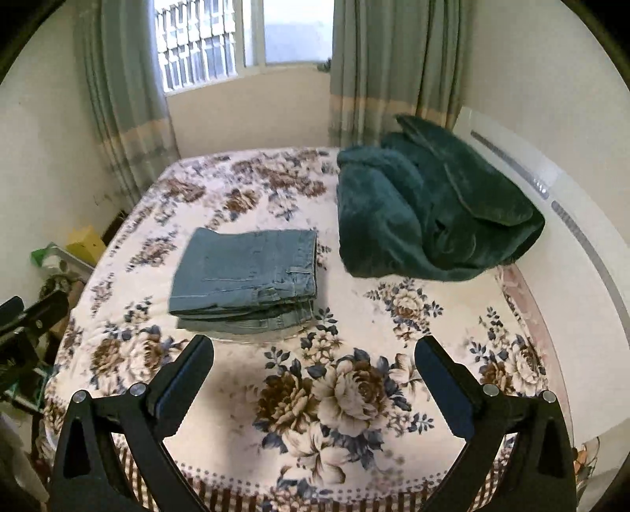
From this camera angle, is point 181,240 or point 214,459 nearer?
point 214,459

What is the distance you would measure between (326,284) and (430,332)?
303 mm

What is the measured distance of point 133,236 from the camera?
757mm

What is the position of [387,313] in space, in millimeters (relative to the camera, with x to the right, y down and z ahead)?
(188, 122, 581)

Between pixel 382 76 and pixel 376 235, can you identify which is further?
pixel 382 76

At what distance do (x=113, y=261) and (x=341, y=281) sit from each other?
823 millimetres

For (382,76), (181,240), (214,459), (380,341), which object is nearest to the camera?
(214,459)

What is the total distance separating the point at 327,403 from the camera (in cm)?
43.5

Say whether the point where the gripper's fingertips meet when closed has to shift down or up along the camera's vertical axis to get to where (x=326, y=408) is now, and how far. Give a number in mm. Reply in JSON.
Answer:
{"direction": "down", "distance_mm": 254}

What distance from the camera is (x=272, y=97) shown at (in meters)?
1.204

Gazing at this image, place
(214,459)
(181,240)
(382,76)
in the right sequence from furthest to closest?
(382,76)
(181,240)
(214,459)

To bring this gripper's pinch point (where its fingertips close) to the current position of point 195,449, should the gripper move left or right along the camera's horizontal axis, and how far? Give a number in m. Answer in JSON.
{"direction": "left", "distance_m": 0.241}

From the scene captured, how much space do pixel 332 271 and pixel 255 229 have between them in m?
0.299

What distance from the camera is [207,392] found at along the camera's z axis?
0.430m

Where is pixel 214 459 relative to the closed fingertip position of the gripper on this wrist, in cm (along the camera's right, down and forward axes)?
(-19.9, 35.0, 20.3)

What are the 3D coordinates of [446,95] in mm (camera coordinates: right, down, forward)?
(807, -1027, 1015)

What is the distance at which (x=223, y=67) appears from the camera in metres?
1.109

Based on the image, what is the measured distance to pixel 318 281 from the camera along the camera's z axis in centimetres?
64.1

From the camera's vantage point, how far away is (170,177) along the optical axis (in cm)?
107.3

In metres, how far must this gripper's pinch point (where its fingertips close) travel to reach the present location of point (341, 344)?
0.426

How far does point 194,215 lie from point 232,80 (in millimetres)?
987

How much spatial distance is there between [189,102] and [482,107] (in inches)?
72.59

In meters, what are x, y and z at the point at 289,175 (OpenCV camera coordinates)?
(-0.105, -0.394, 0.997)

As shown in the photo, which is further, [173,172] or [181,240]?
[173,172]

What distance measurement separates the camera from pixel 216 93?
3.769 ft

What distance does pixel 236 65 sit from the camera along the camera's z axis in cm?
107.0

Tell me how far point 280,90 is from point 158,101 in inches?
33.07
